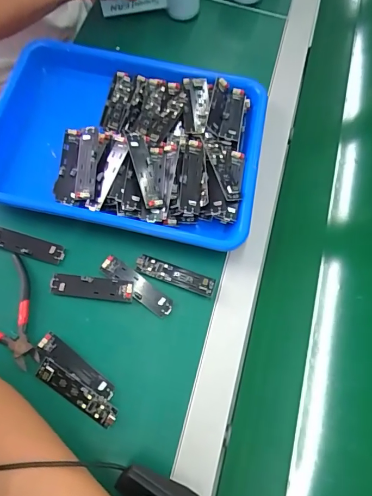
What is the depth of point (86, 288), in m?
0.428
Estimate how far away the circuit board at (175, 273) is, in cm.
44.0
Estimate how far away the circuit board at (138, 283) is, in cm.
43.3
